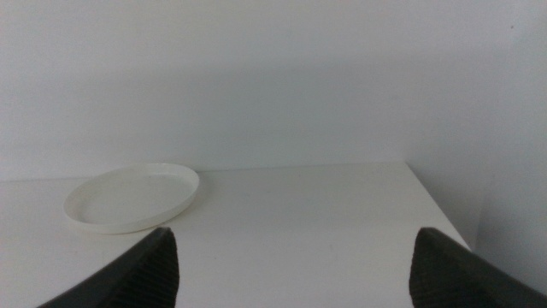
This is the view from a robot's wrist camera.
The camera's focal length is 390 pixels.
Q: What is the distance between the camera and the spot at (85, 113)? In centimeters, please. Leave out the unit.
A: 62.2
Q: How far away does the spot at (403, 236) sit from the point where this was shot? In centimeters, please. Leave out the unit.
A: 46.5
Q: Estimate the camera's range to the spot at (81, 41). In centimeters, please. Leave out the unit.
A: 57.3
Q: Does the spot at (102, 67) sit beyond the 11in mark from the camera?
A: yes
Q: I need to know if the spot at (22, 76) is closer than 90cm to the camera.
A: yes
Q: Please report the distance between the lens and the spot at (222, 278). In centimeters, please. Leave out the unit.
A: 40.5
